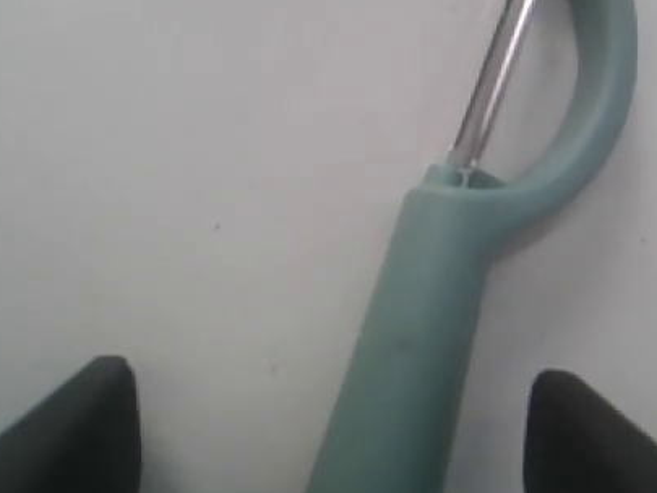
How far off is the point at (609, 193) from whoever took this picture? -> 14.9 cm
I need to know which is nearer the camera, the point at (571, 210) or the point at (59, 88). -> the point at (59, 88)
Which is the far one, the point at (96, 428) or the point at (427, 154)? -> the point at (427, 154)
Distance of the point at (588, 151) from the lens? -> 13.6 cm
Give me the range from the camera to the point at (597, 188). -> 14.8 cm
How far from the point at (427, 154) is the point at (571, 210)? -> 2.9 cm
